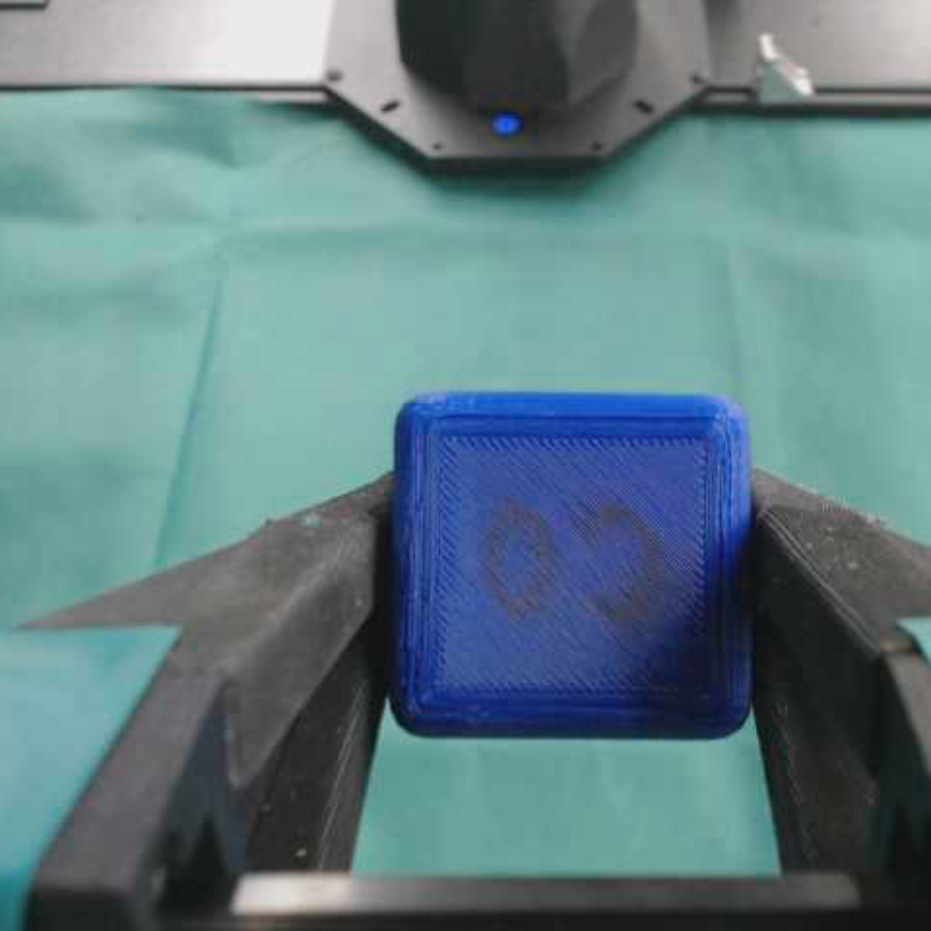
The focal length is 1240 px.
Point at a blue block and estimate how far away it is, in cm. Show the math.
Location: (573, 524)
Edge pixels: (571, 396), (571, 736)
Apparent size = 736 − 396 = 340 px
True size ≈ 4.4 cm
Depth = focal length × true size ÷ apparent size = 1240 × 4.4 ÷ 340 = 16.0 cm
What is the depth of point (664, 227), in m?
0.593
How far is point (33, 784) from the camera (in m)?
0.088
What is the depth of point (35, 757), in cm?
8.9
